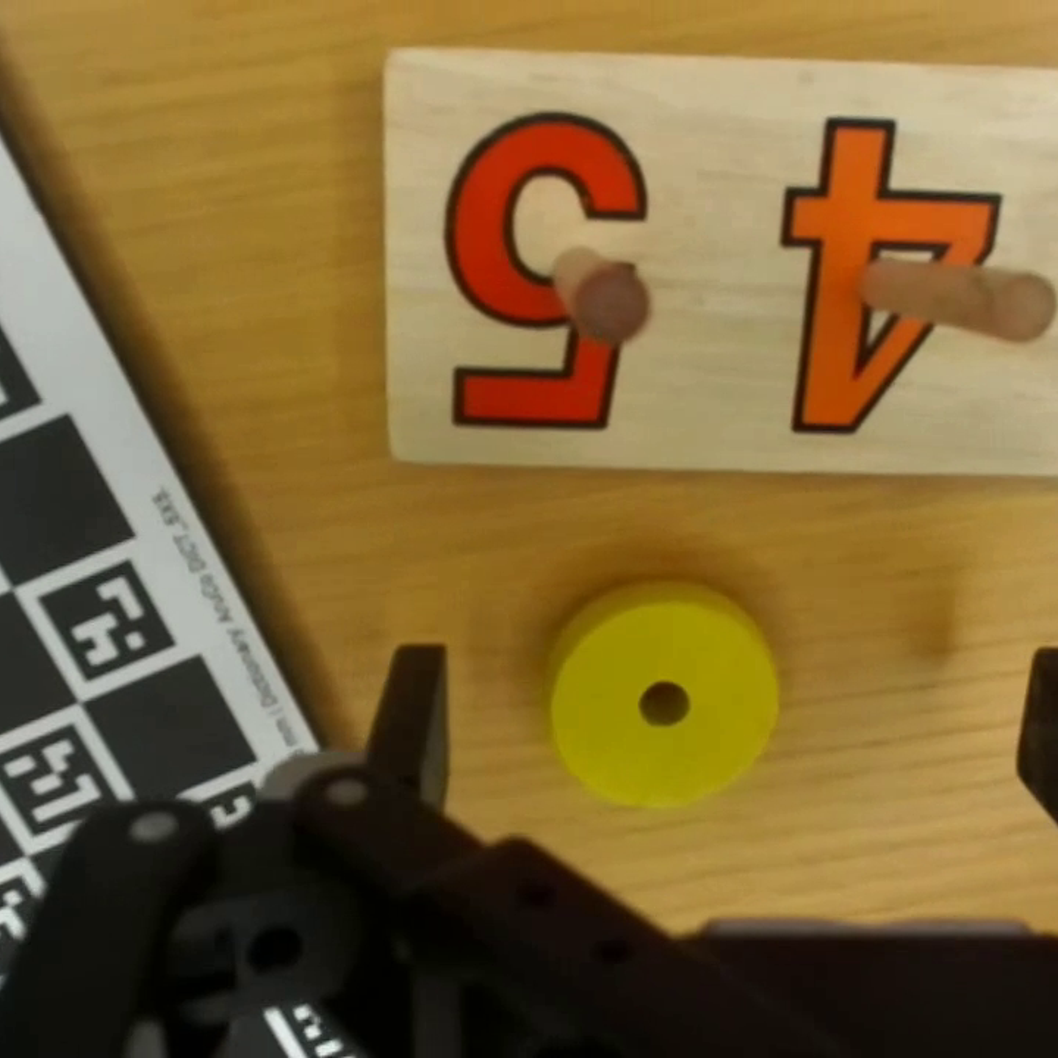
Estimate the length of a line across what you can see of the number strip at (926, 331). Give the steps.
Real size ≈ 5.4 cm
Edge pixels: (922, 474), (934, 67)
Apparent size = √((934 − 922)² + (474 − 67)²) = 407 px
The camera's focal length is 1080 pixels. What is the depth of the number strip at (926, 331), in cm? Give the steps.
Distance = focal length × real size / apparent size = 1080 × 5.4 / 407 = 14.3 cm
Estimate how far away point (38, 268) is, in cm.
14.6
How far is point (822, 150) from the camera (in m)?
0.139
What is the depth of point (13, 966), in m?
0.089
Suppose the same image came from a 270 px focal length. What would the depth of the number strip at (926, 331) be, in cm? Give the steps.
Distance = focal length × real size / apparent size = 270 × 5.4 / 407 = 3.6 cm
